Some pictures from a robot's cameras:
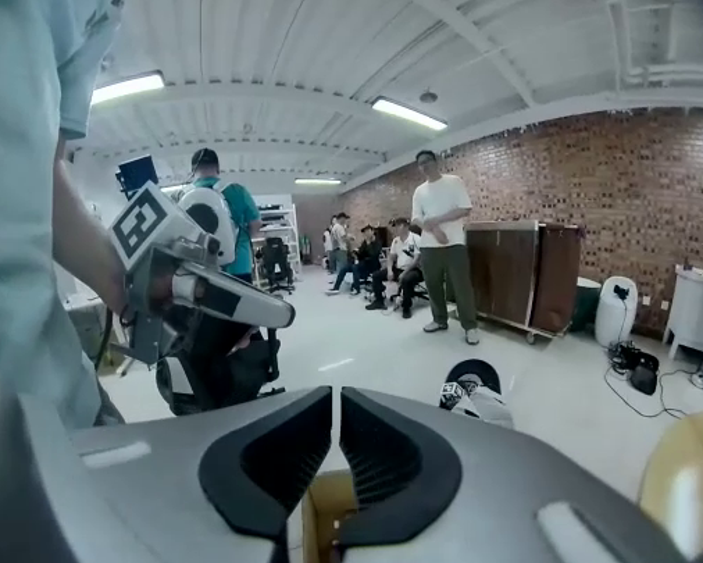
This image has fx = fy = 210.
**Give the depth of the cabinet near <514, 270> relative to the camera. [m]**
approx. 1.61 m

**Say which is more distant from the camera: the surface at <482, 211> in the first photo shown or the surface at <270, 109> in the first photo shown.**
the surface at <482, 211> in the first photo shown

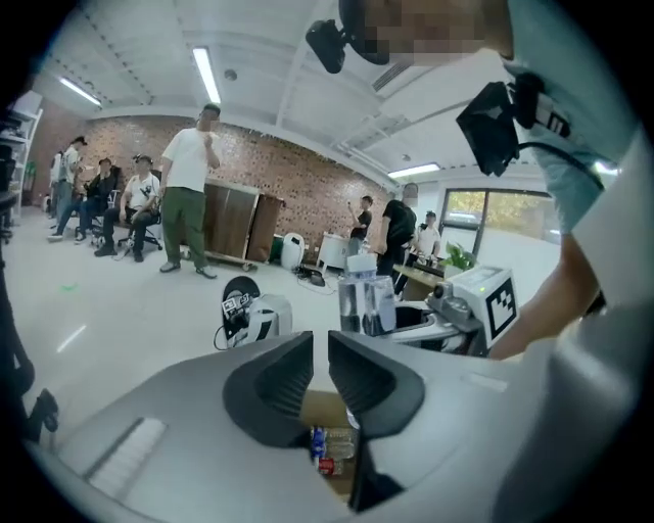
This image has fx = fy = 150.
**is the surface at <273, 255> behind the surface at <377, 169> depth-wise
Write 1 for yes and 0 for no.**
0

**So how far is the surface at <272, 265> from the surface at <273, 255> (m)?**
approx. 0.21 m

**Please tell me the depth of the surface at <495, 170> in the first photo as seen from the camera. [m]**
approx. 2.55 m

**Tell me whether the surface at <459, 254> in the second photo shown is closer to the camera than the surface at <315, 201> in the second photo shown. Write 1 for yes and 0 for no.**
1

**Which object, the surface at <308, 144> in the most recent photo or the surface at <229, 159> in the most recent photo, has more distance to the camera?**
the surface at <308, 144> in the most recent photo

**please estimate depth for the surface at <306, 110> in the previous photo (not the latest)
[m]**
approx. 2.54 m

